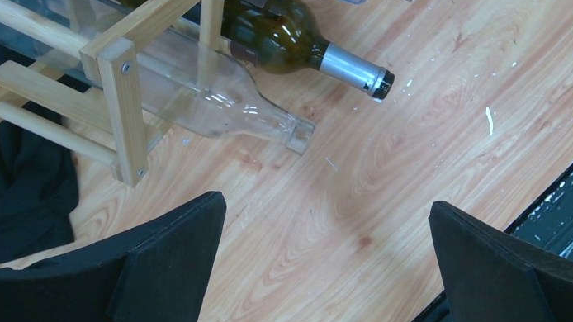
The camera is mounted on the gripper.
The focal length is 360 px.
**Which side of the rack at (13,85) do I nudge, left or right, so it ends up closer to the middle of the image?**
Left.

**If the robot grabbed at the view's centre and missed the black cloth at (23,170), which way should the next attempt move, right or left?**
Left.

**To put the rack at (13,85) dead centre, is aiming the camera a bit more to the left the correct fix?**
Yes.

